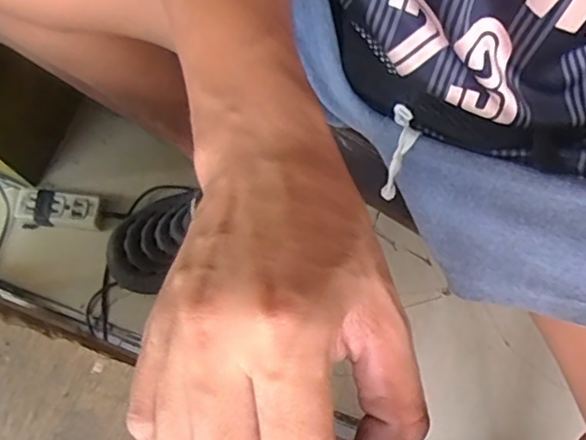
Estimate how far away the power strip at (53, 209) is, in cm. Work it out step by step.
Endpoints: (14, 206), (103, 211)
Physical span ≈ 11.8 cm
Span in the image = √((103 − 14)² + (211 − 206)²) = 89 px
Focal length ≈ 560 px
Depth = focal length × physical span / span in the image = 560 × 11.8 / 89 = 74.2 cm
